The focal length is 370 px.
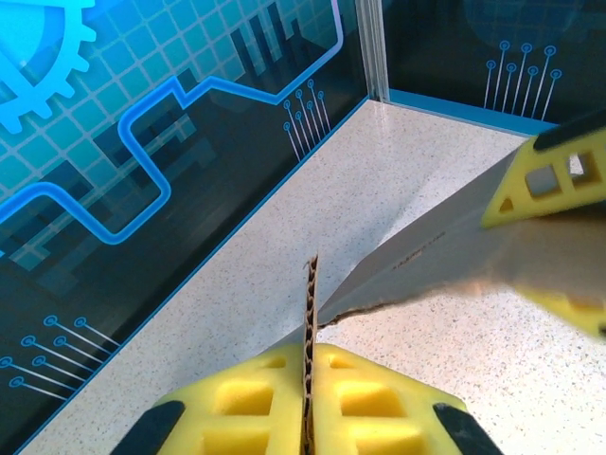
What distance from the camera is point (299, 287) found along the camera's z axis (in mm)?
604

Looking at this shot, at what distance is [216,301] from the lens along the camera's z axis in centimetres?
63.0

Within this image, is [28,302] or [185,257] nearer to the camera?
[28,302]

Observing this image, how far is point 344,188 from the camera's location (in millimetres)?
716

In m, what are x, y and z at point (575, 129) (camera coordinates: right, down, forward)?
(0.081, -0.029, 0.108)

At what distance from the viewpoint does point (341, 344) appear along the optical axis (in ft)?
1.74

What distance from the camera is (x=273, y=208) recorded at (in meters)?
0.73

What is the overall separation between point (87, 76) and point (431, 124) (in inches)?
24.27

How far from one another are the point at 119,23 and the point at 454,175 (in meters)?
0.57

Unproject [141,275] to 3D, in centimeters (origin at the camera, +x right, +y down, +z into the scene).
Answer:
(-27.2, 8.2, 62.0)

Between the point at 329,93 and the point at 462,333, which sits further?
the point at 329,93

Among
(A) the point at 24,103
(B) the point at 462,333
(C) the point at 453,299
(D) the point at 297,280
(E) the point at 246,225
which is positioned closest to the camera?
(A) the point at 24,103

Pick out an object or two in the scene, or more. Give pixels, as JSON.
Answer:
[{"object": "paper box", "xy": [436, 237]}]

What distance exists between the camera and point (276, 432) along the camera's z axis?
0.06 metres

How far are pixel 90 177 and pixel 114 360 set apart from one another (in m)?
0.31

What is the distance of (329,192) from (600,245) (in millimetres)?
605

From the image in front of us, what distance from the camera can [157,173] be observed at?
572mm

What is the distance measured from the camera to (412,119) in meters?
0.79
